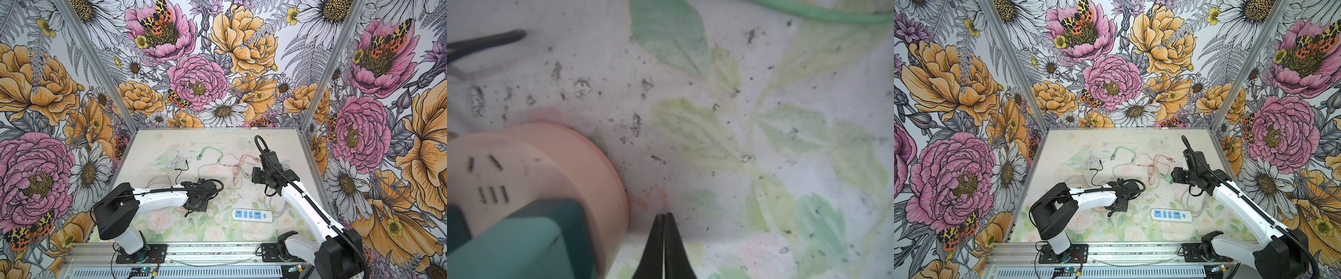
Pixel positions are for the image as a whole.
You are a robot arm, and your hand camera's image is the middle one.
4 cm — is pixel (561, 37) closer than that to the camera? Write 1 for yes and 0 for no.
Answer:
0
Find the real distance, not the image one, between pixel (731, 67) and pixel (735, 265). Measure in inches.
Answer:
4 in
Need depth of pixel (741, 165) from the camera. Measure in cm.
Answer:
9 cm
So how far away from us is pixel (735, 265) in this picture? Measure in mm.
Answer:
101 mm
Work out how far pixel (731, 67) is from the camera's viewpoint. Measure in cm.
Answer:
8 cm
